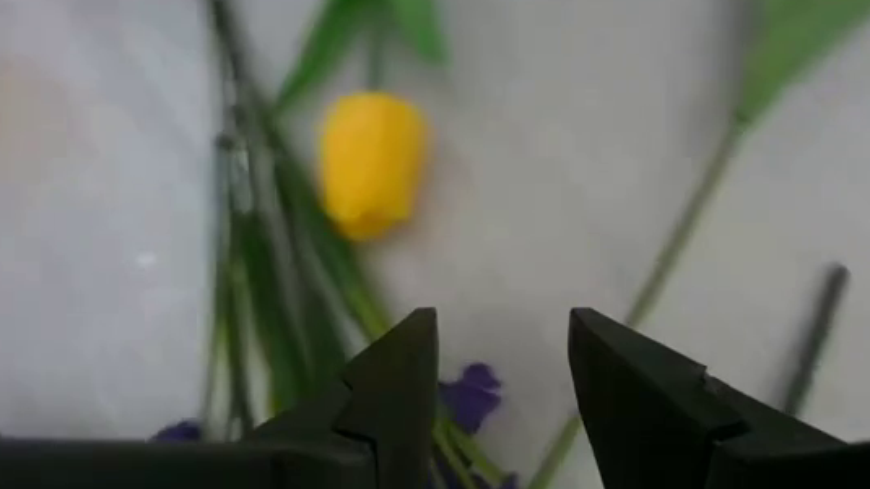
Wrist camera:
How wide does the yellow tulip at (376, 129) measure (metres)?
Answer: Approximately 0.031 m.
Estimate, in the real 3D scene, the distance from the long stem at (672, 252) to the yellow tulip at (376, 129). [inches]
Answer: They're about 4.1 in apart.
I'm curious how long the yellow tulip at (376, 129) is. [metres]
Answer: I'd say 0.046 m.
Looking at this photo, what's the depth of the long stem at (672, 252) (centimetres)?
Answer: Estimated at 17.6 cm.
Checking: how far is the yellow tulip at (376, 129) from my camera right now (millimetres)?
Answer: Maybe 162 mm.
